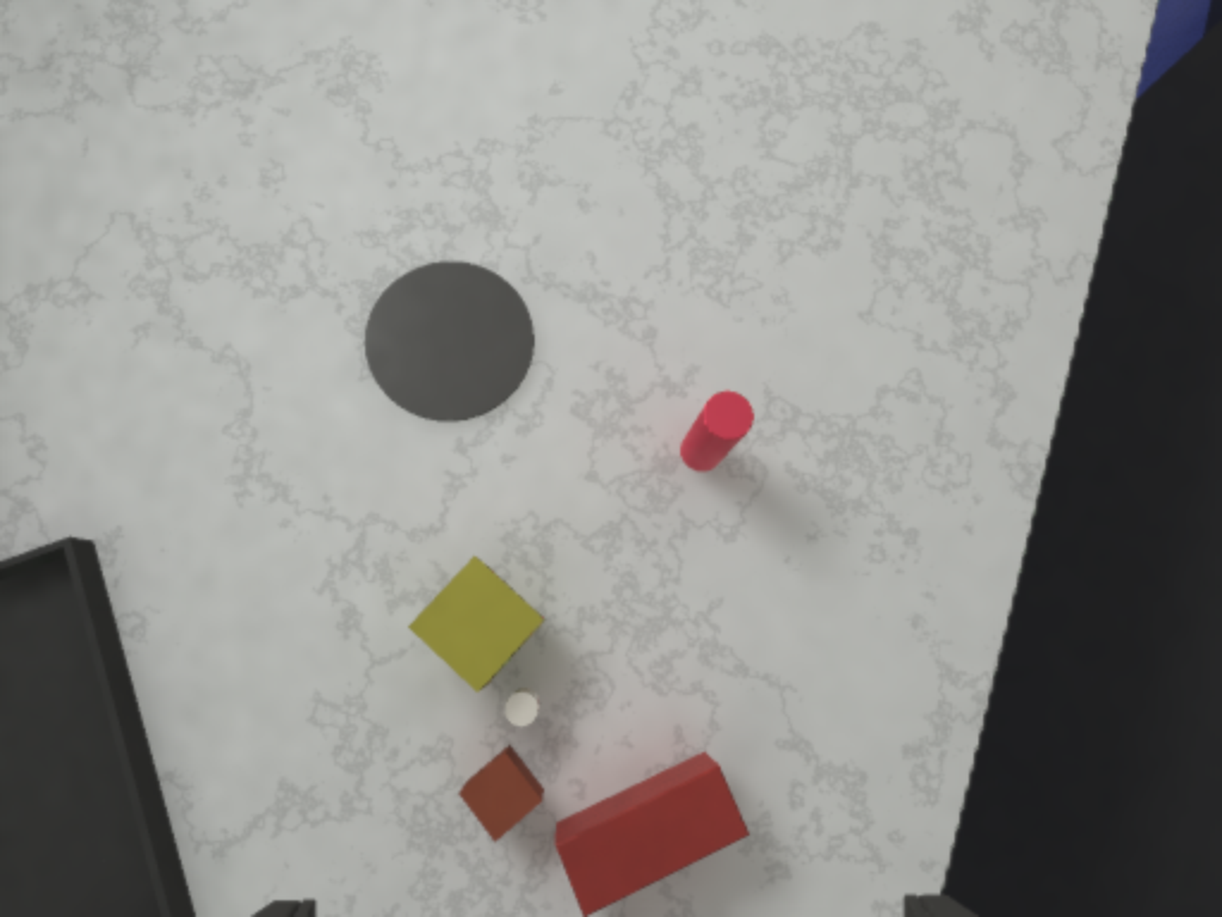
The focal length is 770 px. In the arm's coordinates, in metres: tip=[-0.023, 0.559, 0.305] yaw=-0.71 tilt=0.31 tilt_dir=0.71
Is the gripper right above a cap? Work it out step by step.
Cap: at (523, 708)
Where the gripper would land: (580, 706)
Gap right in the image ≈ -0.030 m
Gap up in the image ≈ 0.002 m
Image right, in the arm's axes = (cos(yaw), sin(yaw)) = (cos(-0.71), sin(-0.71)) = (0.758, -0.652)
Image up, in the arm's axes = (-sin(yaw), cos(yaw)) = (0.652, 0.758)
Move = gap right × image right + gap up × image up = -0.030 × (0.758, -0.652) + 0.002 × (0.652, 0.758) = (-0.021, 0.021) m
New position = tip + move = (-0.023, 0.559) + (-0.021, 0.021) = (-0.044, 0.580) m
Distance to move = √((-0.021)² + 0.021²) = 0.030 m
Lined up (within 0.02 m)? 0.030 ≥ 0.02, so no
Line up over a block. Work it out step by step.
Block: at (502, 794)
Where the gripper would land: (580, 706)
Gap right in the image ≈ -0.038 m
Gap up in the image ≈ -0.038 m
Image right, in the arm's axes = (cos(yaw), sin(yaw)) = (cos(-0.71), sin(-0.71)) = (0.758, -0.652)
Image up, in the arm's axes = (-sin(yaw), cos(yaw)) = (0.652, 0.758)
Move = gap right × image right + gap up × image up = -0.038 × (0.758, -0.652) + (-0.038) × (0.652, 0.758) = (-0.054, -0.004) m
New position = tip + move = (-0.023, 0.559) + (-0.054, -0.004) = (-0.077, 0.555) m
Distance to move = √((-0.054)² + (-0.004)²) = 0.054 m
Lined up before the move (within 0.02 m)? 0.054 ≥ 0.02, so no
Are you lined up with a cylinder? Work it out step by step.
Cylinder: at (717, 431)
Where the gripper would land: (580, 706)
Gap right in the image ≈ 0.063 m
Gap up in the image ≈ 0.133 m
Image right, in the arm's axes = (cos(yaw), sin(yaw)) = (cos(-0.71), sin(-0.71)) = (0.758, -0.652)
Image up, in the arm's axes = (-sin(yaw), cos(yaw)) = (0.652, 0.758)
Move = gap right × image right + gap up × image up = 0.063 × (0.758, -0.652) + 0.133 × (0.652, 0.758) = (0.134, 0.060) m
New position = tip + move = (-0.023, 0.559) + (0.134, 0.060) = (0.111, 0.619) m
Distance to move = √(0.134² + 0.060²) = 0.147 m
Lined up (within 0.02 m)? 0.147 ≥ 0.02, so no
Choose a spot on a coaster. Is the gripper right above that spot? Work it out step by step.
Coaster: at (449, 340)
Where the gripper would land: (580, 706)
Gap right in the image ≈ -0.078 m
Gap up in the image ≈ 0.206 m
Image right, in the arm's axes = (cos(yaw), sin(yaw)) = (cos(-0.71), sin(-0.71)) = (0.758, -0.652)
Image up, in the arm's axes = (-sin(yaw), cos(yaw)) = (0.652, 0.758)
Move = gap right × image right + gap up × image up = -0.078 × (0.758, -0.652) + 0.206 × (0.652, 0.758) = (0.075, 0.207) m
New position = tip + move = (-0.023, 0.559) + (0.075, 0.207) = (0.052, 0.766) m
Distance to move = √(0.075² + 0.207²) = 0.220 m
Lined up (within 0.02 m)? 0.220 ≥ 0.02, so no
